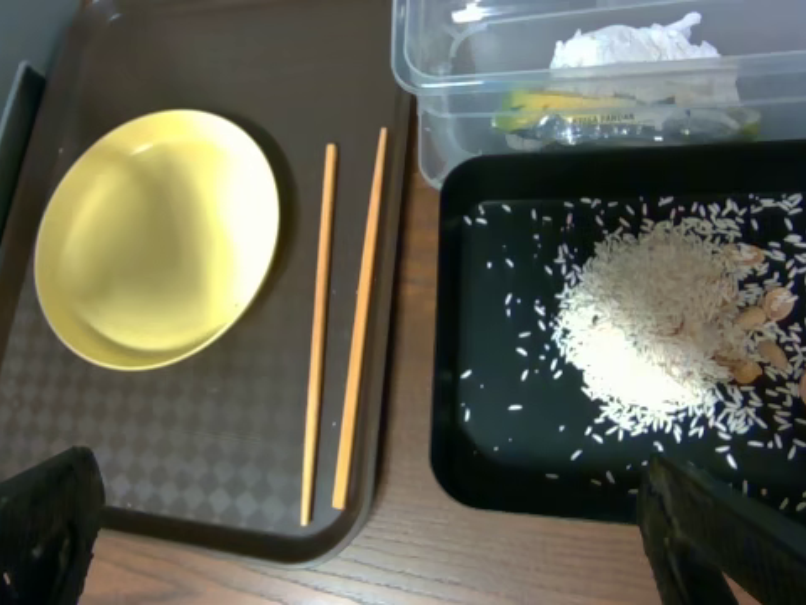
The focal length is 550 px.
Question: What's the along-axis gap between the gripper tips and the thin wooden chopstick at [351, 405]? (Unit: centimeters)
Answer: 19 centimeters along the approach axis.

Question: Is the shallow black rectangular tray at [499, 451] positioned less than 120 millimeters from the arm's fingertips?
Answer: No

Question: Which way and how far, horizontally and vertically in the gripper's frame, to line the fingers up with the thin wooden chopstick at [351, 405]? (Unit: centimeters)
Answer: In the gripper's own frame, pointing the fingers straight at the thin wooden chopstick at [351, 405] calls for a shift of 1 centimeter to the left and 12 centimeters down.

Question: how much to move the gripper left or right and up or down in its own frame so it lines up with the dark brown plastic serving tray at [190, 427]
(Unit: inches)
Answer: Aligning the claw with the dark brown plastic serving tray at [190, 427] in the gripper frame takes 4 inches to the left and 6 inches down.

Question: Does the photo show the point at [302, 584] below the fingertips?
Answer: Yes.

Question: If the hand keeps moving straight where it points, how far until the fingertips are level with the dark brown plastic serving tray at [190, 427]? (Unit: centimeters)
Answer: The dark brown plastic serving tray at [190, 427]: 21 centimeters.

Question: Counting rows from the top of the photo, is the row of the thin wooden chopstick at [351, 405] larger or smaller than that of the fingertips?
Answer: The row number is smaller for the thin wooden chopstick at [351, 405].

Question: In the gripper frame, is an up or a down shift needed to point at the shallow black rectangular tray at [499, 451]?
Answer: To aim directly at the shallow black rectangular tray at [499, 451], the end effector must shift, in its own frame, down.

